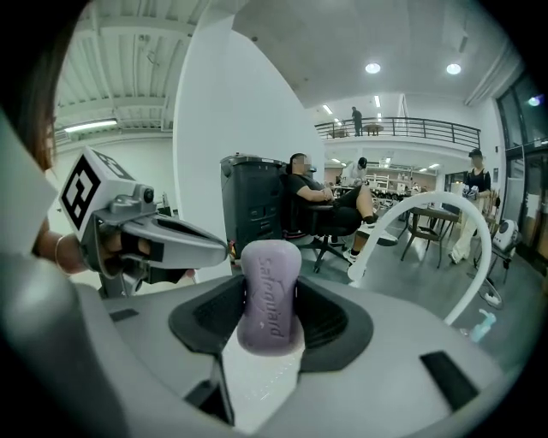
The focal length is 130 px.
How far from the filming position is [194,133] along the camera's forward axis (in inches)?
21.40

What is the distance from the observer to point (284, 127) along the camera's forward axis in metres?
2.035

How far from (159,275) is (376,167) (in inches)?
241.56

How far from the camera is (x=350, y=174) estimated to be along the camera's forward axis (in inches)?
89.57

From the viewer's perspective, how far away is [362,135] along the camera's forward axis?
4.008 meters

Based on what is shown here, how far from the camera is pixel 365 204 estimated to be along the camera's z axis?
0.906 metres

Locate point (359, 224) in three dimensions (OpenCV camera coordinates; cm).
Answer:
(69.7, 7.1, 94.0)

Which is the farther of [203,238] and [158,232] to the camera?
[203,238]

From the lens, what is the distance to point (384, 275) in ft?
3.198

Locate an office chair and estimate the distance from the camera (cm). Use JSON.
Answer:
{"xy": [323, 210], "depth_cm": 99.2}

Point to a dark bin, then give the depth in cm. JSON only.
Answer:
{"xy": [252, 198], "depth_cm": 110.0}

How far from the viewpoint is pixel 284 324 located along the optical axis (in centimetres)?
8.2

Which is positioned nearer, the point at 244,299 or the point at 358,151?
the point at 244,299

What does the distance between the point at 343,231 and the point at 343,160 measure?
5715 millimetres

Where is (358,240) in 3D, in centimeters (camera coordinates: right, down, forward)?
(75.5, 22.3, 102.2)

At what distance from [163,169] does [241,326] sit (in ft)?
14.357

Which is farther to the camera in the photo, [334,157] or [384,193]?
[334,157]

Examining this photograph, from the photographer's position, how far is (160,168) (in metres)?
2.807

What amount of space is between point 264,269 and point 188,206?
686 millimetres
